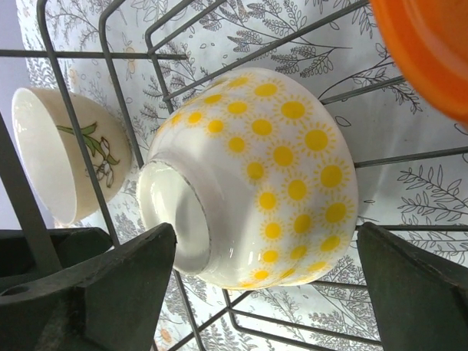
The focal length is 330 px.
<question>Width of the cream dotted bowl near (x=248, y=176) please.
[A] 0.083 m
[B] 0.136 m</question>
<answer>[A]</answer>
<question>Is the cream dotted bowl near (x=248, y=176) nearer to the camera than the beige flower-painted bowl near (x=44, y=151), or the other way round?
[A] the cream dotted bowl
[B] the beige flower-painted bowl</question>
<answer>[A]</answer>
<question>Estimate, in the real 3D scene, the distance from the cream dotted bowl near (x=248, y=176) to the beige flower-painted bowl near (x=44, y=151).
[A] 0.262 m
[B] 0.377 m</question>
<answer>[A]</answer>
